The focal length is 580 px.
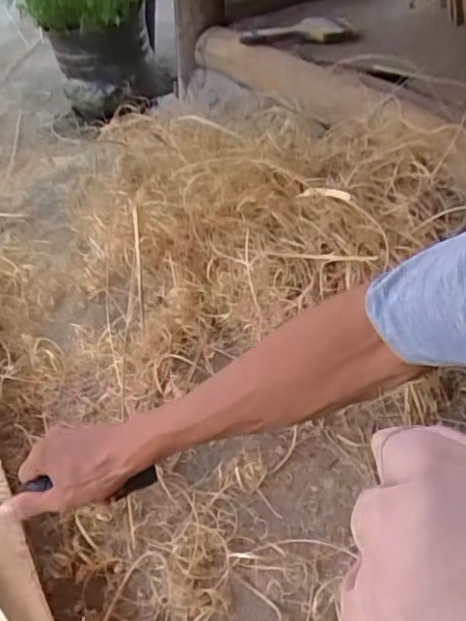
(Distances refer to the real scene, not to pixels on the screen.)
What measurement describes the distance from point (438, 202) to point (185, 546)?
559mm

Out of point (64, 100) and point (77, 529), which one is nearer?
point (77, 529)

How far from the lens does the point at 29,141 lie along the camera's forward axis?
140.6 cm

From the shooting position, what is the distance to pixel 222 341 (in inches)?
31.86

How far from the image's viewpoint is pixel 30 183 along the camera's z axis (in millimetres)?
1204

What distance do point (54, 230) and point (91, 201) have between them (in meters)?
0.092

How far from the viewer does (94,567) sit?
57.9 centimetres

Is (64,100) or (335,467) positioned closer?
(335,467)

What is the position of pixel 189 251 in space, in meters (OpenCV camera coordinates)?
(-0.068, -0.089, 0.906)

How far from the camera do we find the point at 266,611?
0.557 metres

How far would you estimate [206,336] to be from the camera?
818 mm

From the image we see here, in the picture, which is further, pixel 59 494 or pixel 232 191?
pixel 232 191

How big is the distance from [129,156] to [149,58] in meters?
0.528

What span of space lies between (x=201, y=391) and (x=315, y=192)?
384 millimetres

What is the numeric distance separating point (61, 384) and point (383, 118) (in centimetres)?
59.7

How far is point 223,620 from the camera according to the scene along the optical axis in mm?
546

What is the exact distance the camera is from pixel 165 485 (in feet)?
2.132

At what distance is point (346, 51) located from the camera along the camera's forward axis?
1083mm

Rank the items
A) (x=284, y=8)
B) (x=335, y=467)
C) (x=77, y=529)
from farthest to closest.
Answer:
(x=284, y=8) > (x=335, y=467) > (x=77, y=529)

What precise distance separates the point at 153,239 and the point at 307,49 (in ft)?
1.565

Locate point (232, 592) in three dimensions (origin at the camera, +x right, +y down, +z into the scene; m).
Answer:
(0.000, 0.289, 0.569)

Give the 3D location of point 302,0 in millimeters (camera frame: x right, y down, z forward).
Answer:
(129, -590, 1206)

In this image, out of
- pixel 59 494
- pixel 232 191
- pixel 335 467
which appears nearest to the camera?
pixel 59 494
